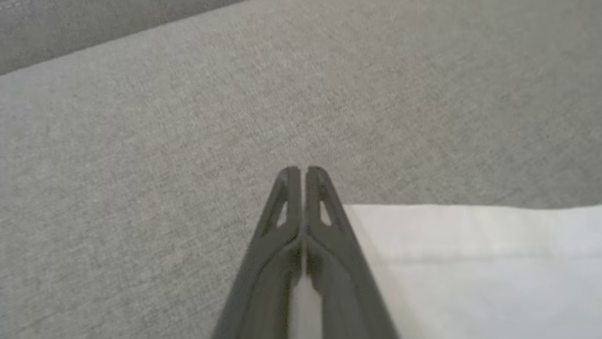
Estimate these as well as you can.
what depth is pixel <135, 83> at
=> 17.5 cm
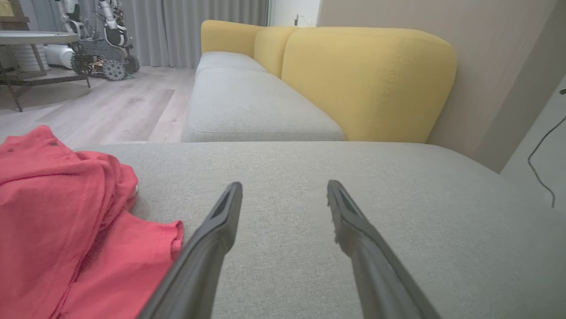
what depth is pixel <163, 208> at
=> 29.5 cm
